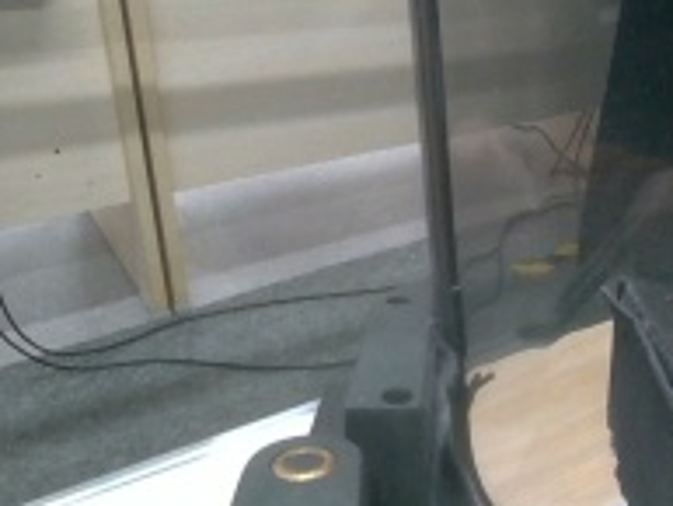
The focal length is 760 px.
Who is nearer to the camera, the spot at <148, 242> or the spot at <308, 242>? Between the spot at <148, 242> and the spot at <308, 242>, the one more in the foreground is the spot at <148, 242>.
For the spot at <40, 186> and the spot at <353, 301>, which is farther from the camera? From the camera's viewpoint, the farther of the spot at <40, 186> and the spot at <353, 301> is the spot at <353, 301>.
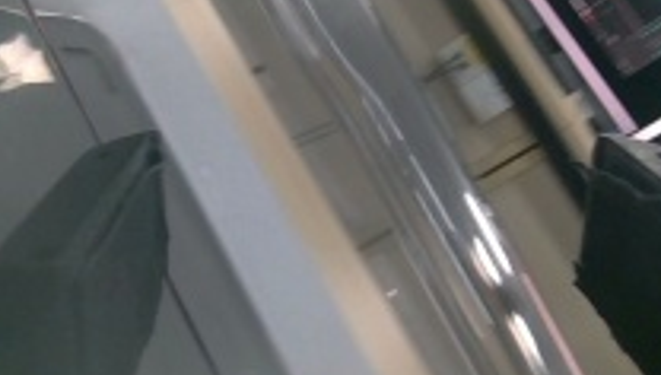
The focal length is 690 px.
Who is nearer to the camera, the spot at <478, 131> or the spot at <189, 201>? Between the spot at <478, 131> and the spot at <189, 201>, the one more in the foreground is the spot at <189, 201>.
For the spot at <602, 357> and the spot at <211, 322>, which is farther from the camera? From the camera's viewpoint, the farther of the spot at <602, 357> and the spot at <211, 322> is the spot at <602, 357>.
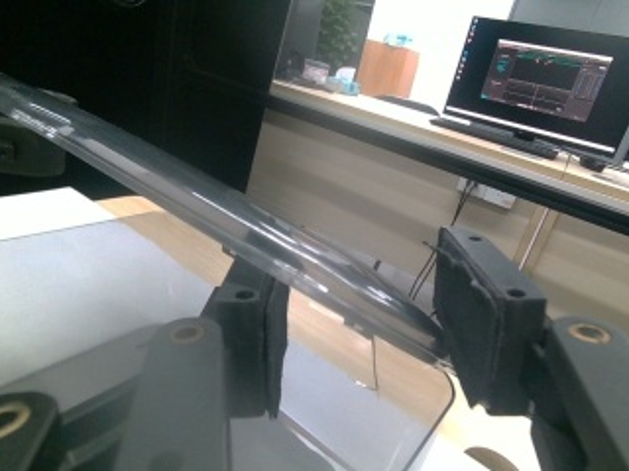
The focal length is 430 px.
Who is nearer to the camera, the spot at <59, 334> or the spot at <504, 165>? Between the spot at <59, 334> and the spot at <504, 165>, the one more in the foreground is the spot at <59, 334>.
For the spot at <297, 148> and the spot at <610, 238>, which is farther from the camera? From the camera's viewpoint, the farther of the spot at <297, 148> and the spot at <610, 238> is the spot at <297, 148>.
